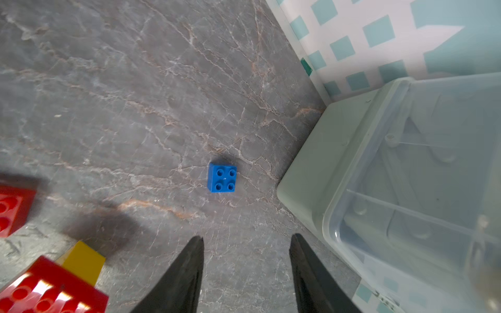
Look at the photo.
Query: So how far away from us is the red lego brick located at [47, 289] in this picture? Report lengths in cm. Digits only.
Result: 12.4
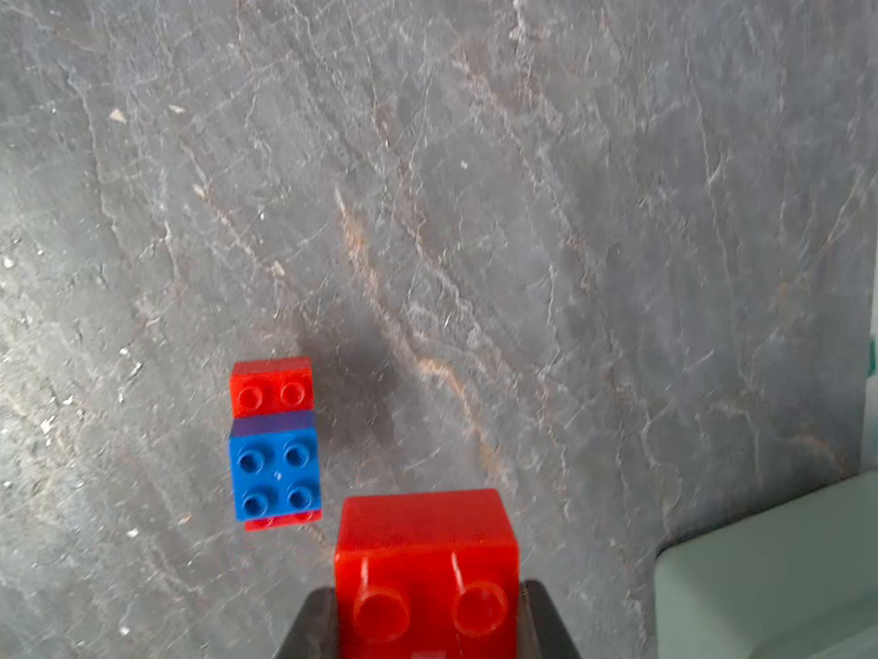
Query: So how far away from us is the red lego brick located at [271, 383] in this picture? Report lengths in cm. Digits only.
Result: 22.1
